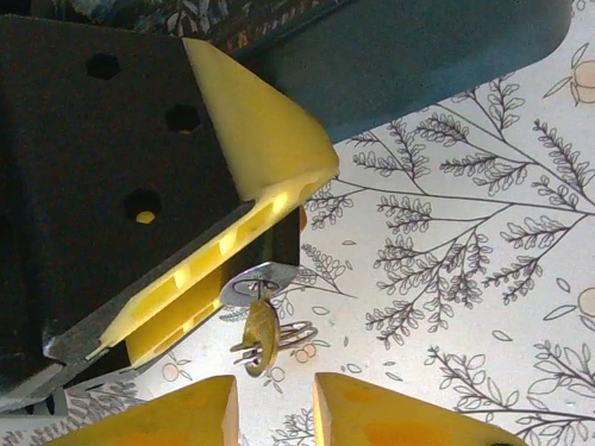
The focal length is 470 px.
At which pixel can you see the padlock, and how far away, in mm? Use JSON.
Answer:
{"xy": [261, 283], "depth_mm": 106}

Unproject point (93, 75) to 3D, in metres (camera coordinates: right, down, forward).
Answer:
(-0.036, -0.026, 0.079)

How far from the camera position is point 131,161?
0.073 metres

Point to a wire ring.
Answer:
(295,333)

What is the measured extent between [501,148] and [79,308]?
139 millimetres

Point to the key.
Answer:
(262, 333)

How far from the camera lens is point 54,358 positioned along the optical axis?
0.068 m

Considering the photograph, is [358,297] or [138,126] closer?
[138,126]

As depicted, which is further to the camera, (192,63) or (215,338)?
(215,338)

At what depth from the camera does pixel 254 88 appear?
0.089 metres

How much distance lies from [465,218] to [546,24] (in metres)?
0.063

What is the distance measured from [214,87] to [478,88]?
0.111m

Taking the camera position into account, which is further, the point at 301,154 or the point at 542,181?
the point at 542,181

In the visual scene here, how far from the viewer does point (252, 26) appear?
0.098 m

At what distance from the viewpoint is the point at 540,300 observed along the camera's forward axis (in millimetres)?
147

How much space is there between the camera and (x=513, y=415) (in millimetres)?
147

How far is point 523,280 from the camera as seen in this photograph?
0.149 meters

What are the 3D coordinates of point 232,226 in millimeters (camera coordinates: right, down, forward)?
(-11, 1, 81)

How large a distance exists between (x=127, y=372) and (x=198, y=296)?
0.092 feet

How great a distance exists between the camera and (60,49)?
0.076m
